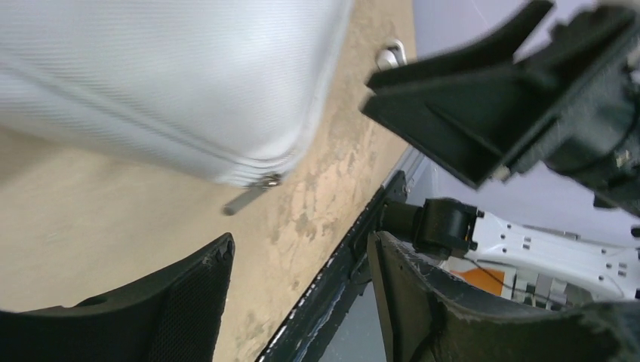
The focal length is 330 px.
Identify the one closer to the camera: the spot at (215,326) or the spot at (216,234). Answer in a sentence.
Weighing the spot at (215,326) against the spot at (216,234) for camera distance, the nearer is the spot at (215,326).

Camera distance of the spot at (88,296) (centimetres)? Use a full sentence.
The distance between the camera and the spot at (88,296) comes out to 20.3cm.

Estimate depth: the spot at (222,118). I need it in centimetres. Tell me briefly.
The spot at (222,118) appears at a camera distance of 16.4cm.

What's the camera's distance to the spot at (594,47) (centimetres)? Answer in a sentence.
The camera sees the spot at (594,47) at a depth of 14.1cm.

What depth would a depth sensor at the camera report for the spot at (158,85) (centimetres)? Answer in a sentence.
From the look of it, the spot at (158,85) is 13.7cm from the camera.

